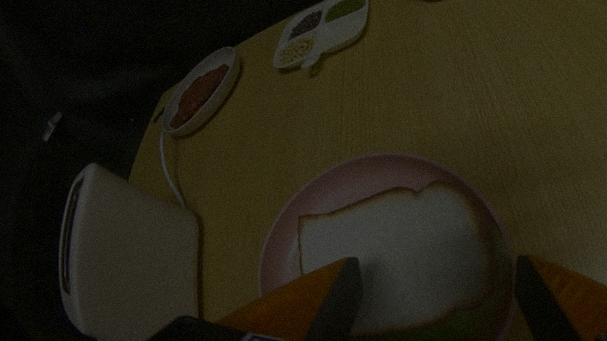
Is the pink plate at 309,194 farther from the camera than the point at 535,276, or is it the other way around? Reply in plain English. The pink plate at 309,194 is more distant.
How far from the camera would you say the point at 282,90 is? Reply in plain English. Its depth is about 46.0 centimeters.
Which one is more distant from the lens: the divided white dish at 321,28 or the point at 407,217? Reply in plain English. Probably the divided white dish at 321,28.
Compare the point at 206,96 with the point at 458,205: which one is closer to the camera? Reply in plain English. The point at 458,205, it seems.
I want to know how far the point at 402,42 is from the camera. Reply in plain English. Roughly 36.6 centimeters.
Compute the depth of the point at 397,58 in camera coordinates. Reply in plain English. It's roughly 35.5 centimeters from the lens.
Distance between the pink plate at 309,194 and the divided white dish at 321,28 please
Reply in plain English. Approximately 32.1 centimeters.
